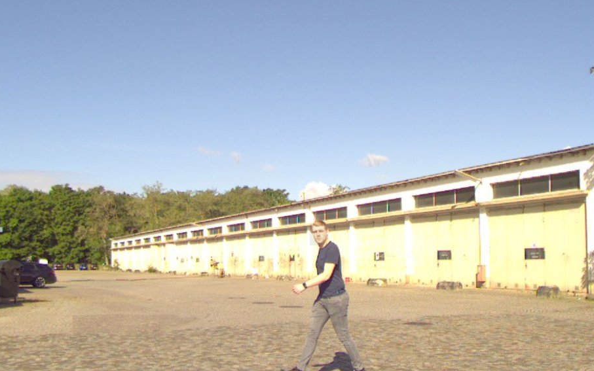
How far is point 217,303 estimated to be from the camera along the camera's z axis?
20.4 meters

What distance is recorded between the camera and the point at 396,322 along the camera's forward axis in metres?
14.2

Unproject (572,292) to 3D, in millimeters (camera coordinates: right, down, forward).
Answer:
(10415, 3942, 25007)

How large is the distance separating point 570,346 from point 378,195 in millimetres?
29097

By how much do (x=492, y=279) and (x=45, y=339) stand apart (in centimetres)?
2388

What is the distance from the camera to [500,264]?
30.4m

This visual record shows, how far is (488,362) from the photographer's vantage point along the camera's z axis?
8.87 m

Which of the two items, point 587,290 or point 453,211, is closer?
point 587,290

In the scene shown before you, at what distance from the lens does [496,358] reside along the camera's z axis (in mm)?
9098

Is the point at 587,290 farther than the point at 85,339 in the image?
Yes

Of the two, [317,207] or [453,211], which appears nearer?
[453,211]

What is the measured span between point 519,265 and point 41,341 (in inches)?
917

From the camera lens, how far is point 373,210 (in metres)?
39.3

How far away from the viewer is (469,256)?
32.3 metres

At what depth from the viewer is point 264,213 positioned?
5483 cm

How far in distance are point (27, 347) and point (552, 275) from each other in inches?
913

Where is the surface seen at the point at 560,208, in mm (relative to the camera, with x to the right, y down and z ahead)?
(10886, 967, 27626)

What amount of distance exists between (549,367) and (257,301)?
1363 cm

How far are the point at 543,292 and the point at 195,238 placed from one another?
51266mm

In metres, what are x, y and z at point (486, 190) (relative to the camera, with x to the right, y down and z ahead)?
(8.93, 0.26, 31.37)

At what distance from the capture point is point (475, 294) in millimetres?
23994

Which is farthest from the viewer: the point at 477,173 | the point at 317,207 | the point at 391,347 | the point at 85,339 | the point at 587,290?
the point at 317,207

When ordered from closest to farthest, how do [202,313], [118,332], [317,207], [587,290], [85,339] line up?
1. [85,339]
2. [118,332]
3. [202,313]
4. [587,290]
5. [317,207]
